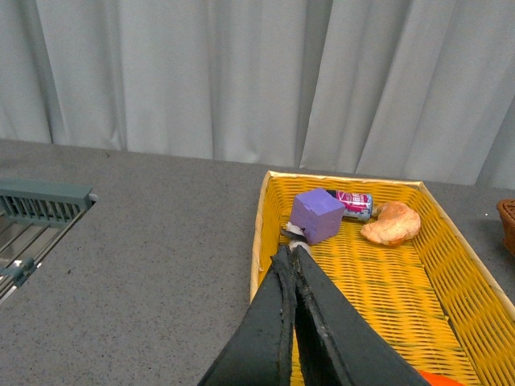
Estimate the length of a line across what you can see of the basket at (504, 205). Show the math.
Real size ≈ 7.8 cm
Edges: (505, 199), (505, 246)
Apparent size = 246 - 199 = 47 px
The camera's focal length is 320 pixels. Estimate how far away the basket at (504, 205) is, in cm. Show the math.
Depth = focal length · real size / apparent size = 320 · 7.8 / 47 = 53.1 cm
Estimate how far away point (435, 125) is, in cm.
65.4
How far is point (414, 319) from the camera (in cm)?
40.1
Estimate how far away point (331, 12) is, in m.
0.54
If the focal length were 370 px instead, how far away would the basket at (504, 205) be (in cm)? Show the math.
Depth = focal length · real size / apparent size = 370 · 7.8 / 47 = 61.4 cm
